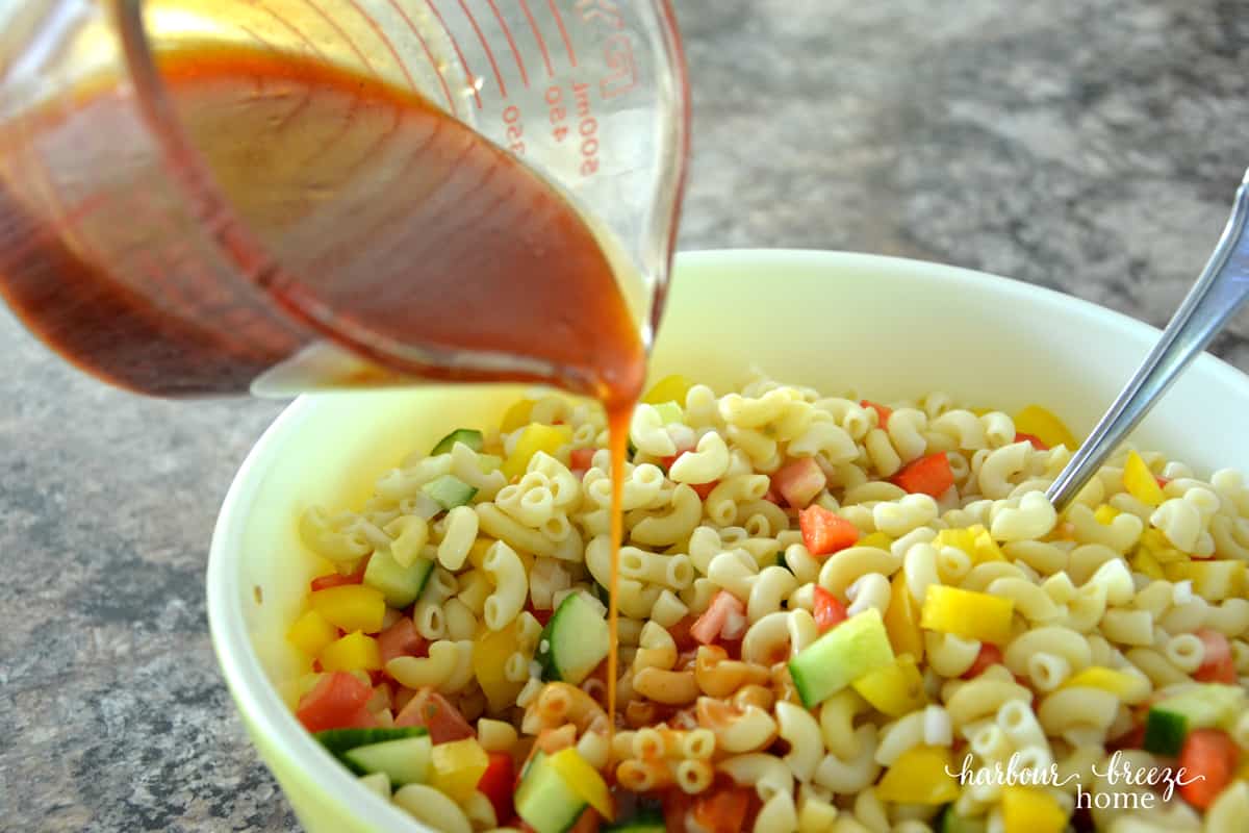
> gripper aperture needed for the chopped yellow bell pepper located at x=967, y=613? I need it in centimeters.
1.0 cm
> What's the depth to the diced tomato located at x=1205, y=765? I need it in centimeters.
40.2 cm
> How big is the chopped yellow bell pepper located at x=967, y=613 along its longest side? I need it in centimeters.
1.8 cm
> Report the depth value at the diced cucumber located at x=364, y=737. I need it in centimeters.
42.2 cm
> Measure the straight-line distance from the diced tomato located at x=1205, y=765 to the diced cucumber located at x=364, y=737. I need it in centimeters.
16.6 cm
